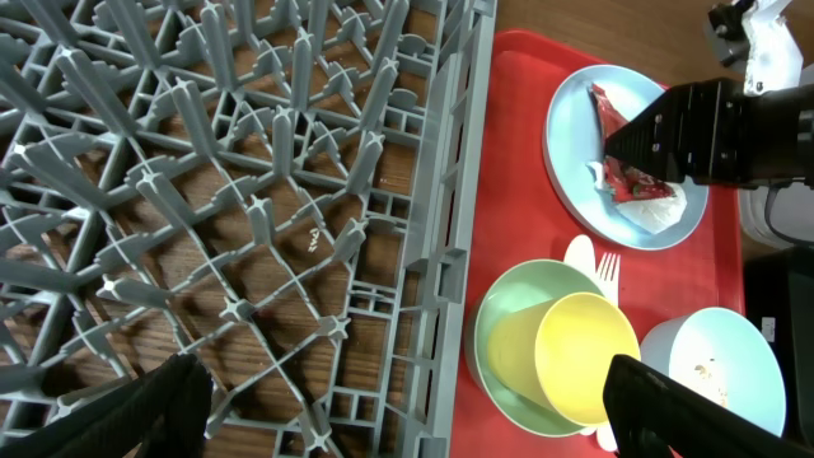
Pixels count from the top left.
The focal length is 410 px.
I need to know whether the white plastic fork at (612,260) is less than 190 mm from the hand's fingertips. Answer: no
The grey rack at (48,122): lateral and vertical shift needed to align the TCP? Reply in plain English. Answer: It needs 228 mm to the left and 19 mm up.
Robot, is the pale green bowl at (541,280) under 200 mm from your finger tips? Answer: no
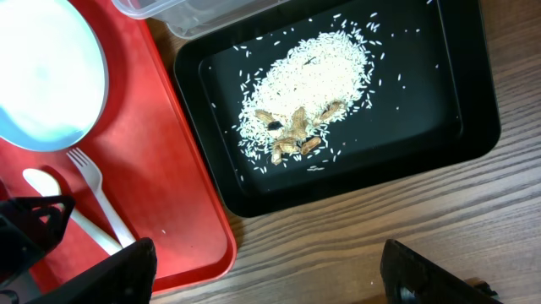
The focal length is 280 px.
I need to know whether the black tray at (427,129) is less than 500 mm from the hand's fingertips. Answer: yes
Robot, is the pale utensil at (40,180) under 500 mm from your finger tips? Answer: yes
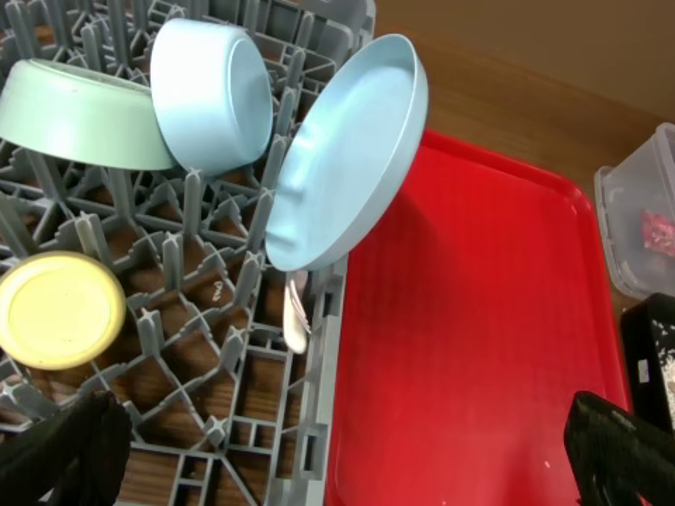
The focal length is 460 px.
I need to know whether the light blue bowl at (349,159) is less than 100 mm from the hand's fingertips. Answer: no
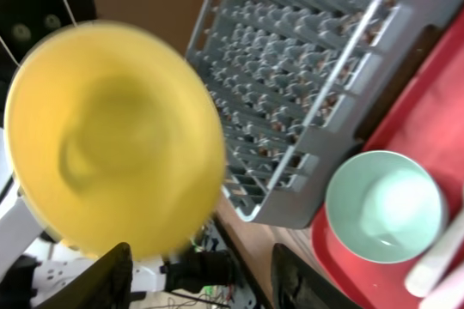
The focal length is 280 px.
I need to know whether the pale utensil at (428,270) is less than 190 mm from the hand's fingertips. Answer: no
